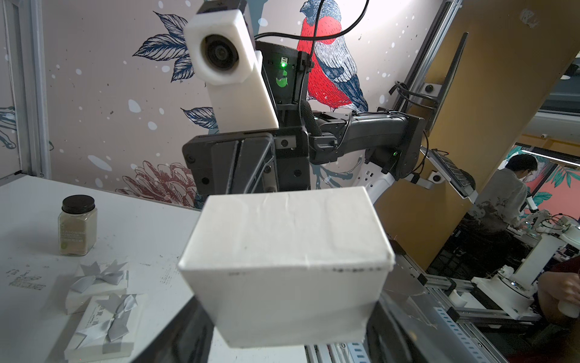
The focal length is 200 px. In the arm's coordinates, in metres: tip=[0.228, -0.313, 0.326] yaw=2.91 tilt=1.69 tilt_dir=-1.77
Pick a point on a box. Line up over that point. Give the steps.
Box: pixel (287, 261)
Going straight down, the gripper lands at: (288, 292)
Offset right in the picture ≈ -0.011 m
Offset up in the picture ≈ -0.020 m (measured parallel to the ground, though from here the point appears above the landing spot)
Picture right, in the arm's axes = (cos(yaw), sin(yaw)) = (cos(2.91), sin(2.91)) = (-0.973, 0.230)
Picture up, in the arm's axes = (-sin(yaw), cos(yaw)) = (-0.230, -0.973)
Move = offset right × picture right + offset up × picture up = -0.011 × (-0.973, 0.230) + (-0.020) × (-0.230, -0.973) = (0.015, 0.017) m
New position = tip + move = (0.228, -0.313) + (0.015, 0.017) = (0.243, -0.296) m
Length of the move = √(0.015² + 0.017²) = 0.023 m
Lined up to begin with (within 0.02 m)? 0.023 ≥ 0.02, so no
